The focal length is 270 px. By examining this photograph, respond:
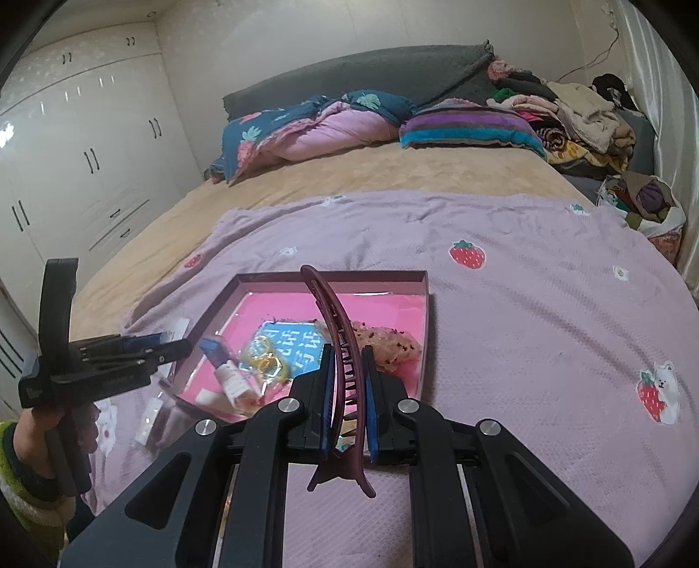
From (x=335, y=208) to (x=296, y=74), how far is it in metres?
1.79

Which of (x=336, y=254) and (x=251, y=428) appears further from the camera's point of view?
(x=336, y=254)

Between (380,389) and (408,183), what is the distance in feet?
2.25

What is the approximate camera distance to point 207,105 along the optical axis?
192.2 centimetres

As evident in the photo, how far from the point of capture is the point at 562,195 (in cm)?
48.6

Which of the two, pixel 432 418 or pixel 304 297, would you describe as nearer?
pixel 432 418

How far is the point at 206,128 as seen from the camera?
6.914ft

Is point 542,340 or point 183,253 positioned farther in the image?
point 183,253

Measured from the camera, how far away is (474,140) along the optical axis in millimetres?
868

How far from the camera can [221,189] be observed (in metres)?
1.23

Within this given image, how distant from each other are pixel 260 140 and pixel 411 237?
1.03 metres

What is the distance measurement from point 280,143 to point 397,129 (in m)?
0.55

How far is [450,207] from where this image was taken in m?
0.51

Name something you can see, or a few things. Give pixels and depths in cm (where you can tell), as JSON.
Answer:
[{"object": "lilac strawberry blanket", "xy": [524, 306], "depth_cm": 27.7}, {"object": "curved maroon hair clip", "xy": [334, 323], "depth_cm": 11.7}, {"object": "blue-capped tube", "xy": [227, 372], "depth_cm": 26.5}, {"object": "box", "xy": [332, 276]}]

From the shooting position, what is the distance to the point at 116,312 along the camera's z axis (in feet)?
1.72

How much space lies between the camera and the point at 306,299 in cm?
38.8

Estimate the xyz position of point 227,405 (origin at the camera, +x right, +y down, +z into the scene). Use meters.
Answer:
(-0.140, 0.138, 0.270)

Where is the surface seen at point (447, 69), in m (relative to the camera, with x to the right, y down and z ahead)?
(0.683, -1.482, 1.284)
